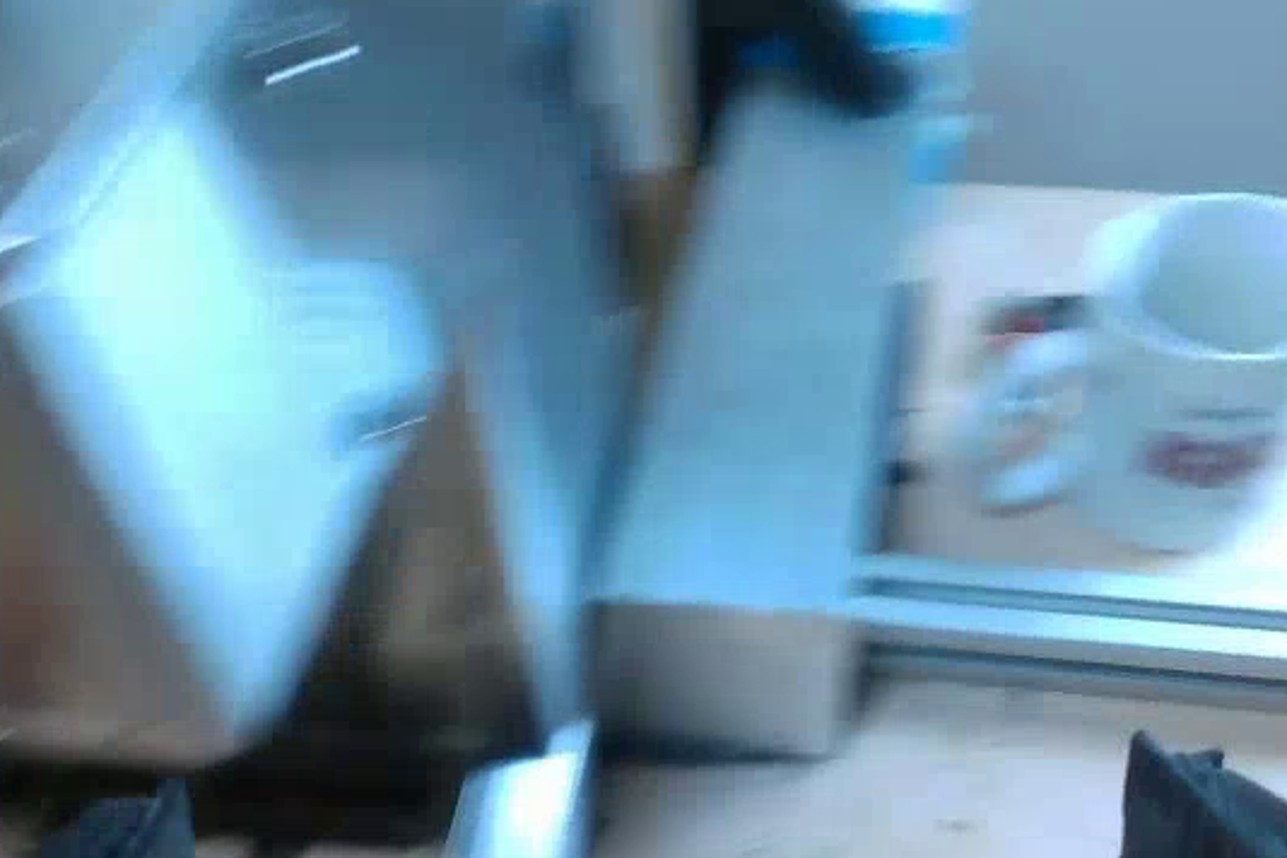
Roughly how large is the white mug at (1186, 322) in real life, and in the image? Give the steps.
Real size: about 11.6 cm
Endpoints: (1080, 505), (1260, 196)
Size in pixels = sqrt((1260 - 1080)^2 + (505 - 196)^2) = 358 px
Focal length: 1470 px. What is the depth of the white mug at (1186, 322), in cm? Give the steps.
Depth = focal length * real size / size in pixels = 1470 * 11.6 / 358 = 47.6 cm
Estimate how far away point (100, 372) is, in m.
0.185
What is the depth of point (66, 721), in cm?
23.5
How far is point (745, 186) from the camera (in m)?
0.551
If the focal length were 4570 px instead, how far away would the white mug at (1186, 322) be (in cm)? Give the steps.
Depth = focal length * real size / size in pixels = 4570 * 11.6 / 358 = 148.1 cm
